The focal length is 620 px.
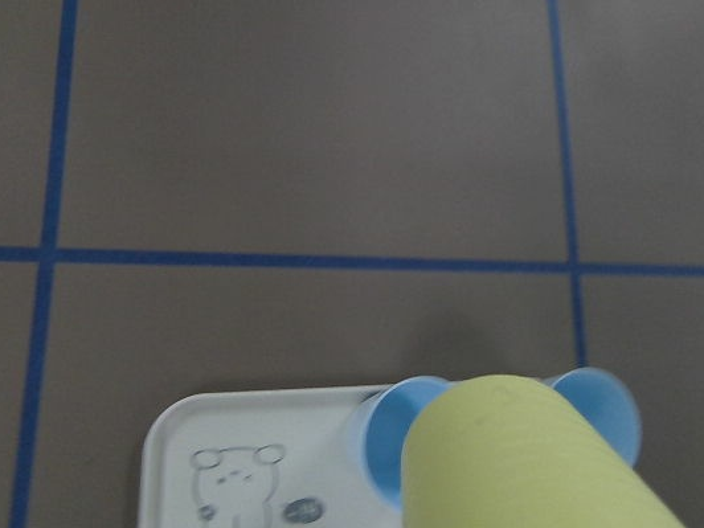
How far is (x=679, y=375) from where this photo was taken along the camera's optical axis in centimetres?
51.3

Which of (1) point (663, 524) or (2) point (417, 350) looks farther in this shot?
(2) point (417, 350)

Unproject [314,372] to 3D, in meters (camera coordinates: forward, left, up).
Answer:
(0.437, 0.027, -0.077)

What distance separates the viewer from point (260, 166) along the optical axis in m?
0.460

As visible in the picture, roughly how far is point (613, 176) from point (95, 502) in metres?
0.477

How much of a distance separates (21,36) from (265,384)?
0.297 metres

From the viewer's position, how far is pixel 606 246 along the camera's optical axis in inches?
20.54

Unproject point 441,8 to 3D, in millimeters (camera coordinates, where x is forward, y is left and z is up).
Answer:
(531, -77, 220)

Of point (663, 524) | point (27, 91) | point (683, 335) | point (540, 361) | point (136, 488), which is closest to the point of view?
point (663, 524)

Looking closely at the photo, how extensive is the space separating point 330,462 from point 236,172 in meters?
0.218

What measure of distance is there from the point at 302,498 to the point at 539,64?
1.352 ft

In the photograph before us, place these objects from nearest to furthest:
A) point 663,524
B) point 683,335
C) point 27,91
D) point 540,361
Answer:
point 663,524 → point 27,91 → point 540,361 → point 683,335

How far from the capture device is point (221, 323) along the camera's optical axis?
429 mm

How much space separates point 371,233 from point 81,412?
0.233 meters

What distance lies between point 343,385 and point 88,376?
0.555 feet

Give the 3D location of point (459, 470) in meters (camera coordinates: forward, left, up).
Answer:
(0.152, -0.027, -0.051)

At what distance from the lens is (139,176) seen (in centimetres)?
43.7

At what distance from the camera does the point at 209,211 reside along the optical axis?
44.3 centimetres

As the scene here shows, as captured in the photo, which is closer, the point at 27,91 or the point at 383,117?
the point at 27,91

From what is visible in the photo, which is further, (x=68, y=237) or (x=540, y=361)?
(x=540, y=361)

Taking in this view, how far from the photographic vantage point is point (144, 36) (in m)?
0.459

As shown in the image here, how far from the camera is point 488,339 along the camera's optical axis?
0.477 m

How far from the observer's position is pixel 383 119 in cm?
49.4
